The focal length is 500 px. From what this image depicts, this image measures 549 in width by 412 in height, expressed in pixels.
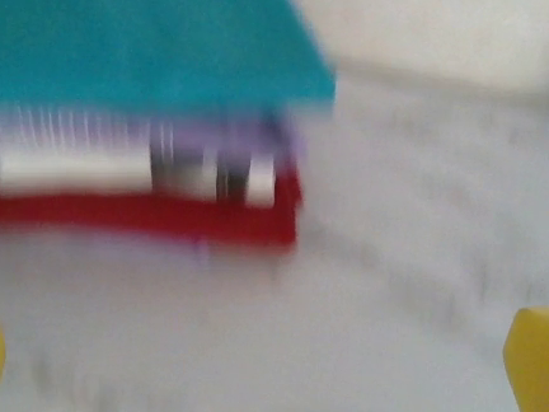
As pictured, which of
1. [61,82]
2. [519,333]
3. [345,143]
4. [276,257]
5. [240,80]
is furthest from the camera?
[345,143]

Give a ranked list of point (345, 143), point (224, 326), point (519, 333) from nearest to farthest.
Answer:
point (519, 333) < point (224, 326) < point (345, 143)

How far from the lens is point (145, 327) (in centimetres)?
27.3

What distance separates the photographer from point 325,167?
0.39 metres

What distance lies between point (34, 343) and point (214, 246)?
108 mm

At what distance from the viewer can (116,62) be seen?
24.1 centimetres

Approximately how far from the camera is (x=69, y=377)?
24.9cm

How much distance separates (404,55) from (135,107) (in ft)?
1.04

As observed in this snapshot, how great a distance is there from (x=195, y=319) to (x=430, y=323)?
14.2cm

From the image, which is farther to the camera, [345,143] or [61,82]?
[345,143]

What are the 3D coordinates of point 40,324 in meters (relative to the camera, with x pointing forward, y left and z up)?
(0.263, 0.126, -0.064)

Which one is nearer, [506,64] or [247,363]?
[247,363]

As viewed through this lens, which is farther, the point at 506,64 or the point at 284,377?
the point at 506,64

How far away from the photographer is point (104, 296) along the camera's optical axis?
28.1 cm

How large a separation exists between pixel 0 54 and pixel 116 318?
149 millimetres

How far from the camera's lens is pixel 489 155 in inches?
16.98

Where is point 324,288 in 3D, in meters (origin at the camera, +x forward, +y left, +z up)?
(0.313, -0.031, -0.050)

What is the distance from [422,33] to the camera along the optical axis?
0.46 metres

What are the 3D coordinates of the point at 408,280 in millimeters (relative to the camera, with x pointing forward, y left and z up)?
(328, -86, -47)

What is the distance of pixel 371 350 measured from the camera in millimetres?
291

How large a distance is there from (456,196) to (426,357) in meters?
0.14

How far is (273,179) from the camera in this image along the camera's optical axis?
0.977ft

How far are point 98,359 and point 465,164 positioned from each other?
0.32 meters
